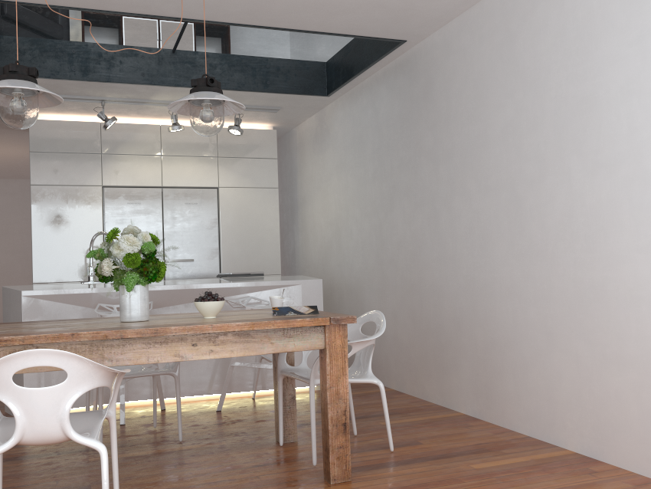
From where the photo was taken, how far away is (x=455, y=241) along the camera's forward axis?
4355 millimetres

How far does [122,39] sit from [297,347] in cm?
351

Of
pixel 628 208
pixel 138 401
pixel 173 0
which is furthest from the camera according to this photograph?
pixel 138 401

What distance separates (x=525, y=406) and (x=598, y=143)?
1473 mm

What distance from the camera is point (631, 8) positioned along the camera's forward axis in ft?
9.70

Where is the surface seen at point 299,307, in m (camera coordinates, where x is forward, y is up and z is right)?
(3.29, -0.31, -0.12)

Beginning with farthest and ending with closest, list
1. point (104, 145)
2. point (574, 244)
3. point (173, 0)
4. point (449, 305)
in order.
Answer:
point (104, 145)
point (449, 305)
point (173, 0)
point (574, 244)

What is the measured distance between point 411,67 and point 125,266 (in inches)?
107

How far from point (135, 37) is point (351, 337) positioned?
10.3 ft

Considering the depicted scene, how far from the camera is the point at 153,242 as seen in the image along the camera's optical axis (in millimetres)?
3203

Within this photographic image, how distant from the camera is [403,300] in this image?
5062 mm

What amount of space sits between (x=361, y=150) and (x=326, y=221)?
1050mm

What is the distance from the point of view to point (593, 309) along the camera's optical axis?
10.5ft

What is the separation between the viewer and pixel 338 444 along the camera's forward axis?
9.79 feet

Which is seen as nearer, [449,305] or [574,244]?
[574,244]

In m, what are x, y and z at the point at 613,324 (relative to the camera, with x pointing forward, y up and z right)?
(3.08, -0.36, 1.31)

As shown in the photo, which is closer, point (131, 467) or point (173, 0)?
point (131, 467)

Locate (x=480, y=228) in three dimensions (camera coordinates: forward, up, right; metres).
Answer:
(4.08, 0.10, 0.93)

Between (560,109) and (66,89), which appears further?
(66,89)

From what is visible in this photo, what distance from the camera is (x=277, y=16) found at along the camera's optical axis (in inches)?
165

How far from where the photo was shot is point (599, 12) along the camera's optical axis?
3137 millimetres

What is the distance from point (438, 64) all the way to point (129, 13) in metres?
1.97

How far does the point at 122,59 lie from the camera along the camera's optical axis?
18.1 feet
